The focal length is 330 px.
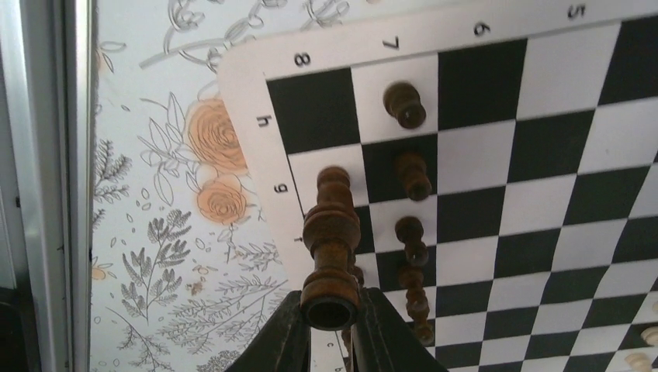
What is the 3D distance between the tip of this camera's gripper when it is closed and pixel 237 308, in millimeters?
160

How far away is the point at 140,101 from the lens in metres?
0.15

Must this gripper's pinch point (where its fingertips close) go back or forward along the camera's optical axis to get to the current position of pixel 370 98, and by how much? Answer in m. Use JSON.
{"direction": "forward", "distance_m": 0.055}

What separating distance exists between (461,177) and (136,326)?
24.5 centimetres

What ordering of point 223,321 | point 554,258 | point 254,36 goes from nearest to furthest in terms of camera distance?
point 254,36
point 554,258
point 223,321

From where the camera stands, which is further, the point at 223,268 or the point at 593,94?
the point at 223,268

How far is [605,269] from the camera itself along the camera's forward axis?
8.52 inches

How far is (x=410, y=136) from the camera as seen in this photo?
16.1 centimetres

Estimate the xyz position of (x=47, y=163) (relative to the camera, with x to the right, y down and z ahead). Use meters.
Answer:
(-0.142, -0.013, 0.165)

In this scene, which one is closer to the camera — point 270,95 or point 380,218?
point 270,95

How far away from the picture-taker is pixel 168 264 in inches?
8.14

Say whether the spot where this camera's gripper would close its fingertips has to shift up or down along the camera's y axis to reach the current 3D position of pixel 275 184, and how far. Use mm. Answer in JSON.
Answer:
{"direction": "up", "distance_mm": 36}

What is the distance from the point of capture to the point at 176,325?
9.49 inches

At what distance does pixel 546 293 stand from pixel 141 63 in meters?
0.28

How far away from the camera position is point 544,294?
22.9 centimetres

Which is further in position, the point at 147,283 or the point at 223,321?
the point at 223,321

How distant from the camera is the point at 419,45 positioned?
13.8cm

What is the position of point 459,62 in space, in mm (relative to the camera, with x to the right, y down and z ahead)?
(55, -54, 142)

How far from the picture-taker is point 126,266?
0.21 m

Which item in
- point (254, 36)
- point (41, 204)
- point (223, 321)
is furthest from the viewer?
point (223, 321)

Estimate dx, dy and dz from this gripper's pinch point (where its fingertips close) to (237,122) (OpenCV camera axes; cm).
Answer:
(-4.5, -6.5, 5.9)

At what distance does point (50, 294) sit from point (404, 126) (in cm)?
24.8

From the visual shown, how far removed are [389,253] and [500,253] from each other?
0.07 metres

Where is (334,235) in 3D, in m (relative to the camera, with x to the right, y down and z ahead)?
(0.001, 0.014, 0.100)

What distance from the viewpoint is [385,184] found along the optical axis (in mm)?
176

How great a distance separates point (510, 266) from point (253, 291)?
0.553 feet

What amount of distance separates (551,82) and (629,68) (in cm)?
3.3
